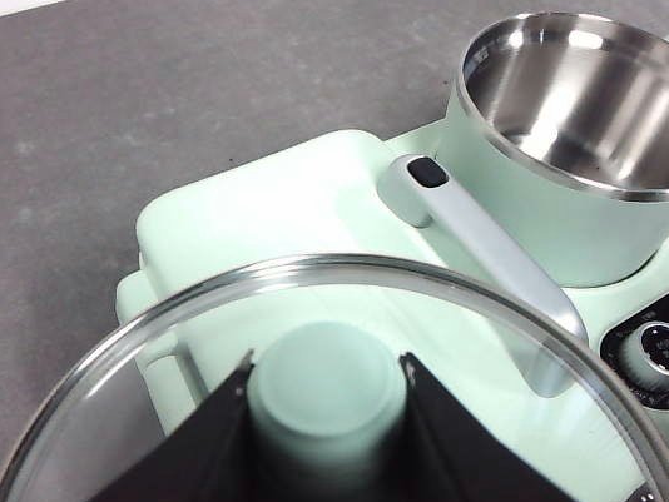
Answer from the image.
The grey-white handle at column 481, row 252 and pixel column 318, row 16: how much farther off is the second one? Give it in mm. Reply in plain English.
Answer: The distance from the camera to pixel column 318, row 16 minus the distance to the grey-white handle at column 481, row 252 comes out to 316 mm.
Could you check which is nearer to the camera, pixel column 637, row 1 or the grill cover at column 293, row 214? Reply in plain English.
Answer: Pixel column 637, row 1 and the grill cover at column 293, row 214 differ in depth, and the closer of them is the grill cover at column 293, row 214.
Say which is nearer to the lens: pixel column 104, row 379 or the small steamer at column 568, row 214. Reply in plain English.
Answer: Measured from the camera, the closer of pixel column 104, row 379 and the small steamer at column 568, row 214 is pixel column 104, row 379.
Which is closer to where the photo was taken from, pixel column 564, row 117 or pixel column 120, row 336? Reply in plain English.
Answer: Between pixel column 564, row 117 and pixel column 120, row 336, the one that comes first in depth is pixel column 120, row 336.
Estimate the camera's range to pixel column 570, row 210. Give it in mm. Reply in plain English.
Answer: The picture puts pixel column 570, row 210 at a depth of 298 mm.
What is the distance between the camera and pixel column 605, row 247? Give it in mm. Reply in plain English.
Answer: In camera coordinates, pixel column 605, row 247 has a depth of 316 mm.
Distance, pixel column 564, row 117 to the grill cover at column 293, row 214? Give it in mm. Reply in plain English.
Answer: Measured in 3D, the distance from pixel column 564, row 117 to the grill cover at column 293, row 214 is 219 mm.
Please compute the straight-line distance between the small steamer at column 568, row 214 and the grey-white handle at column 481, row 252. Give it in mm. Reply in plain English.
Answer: The real-world distance between the small steamer at column 568, row 214 and the grey-white handle at column 481, row 252 is approximately 59 mm.
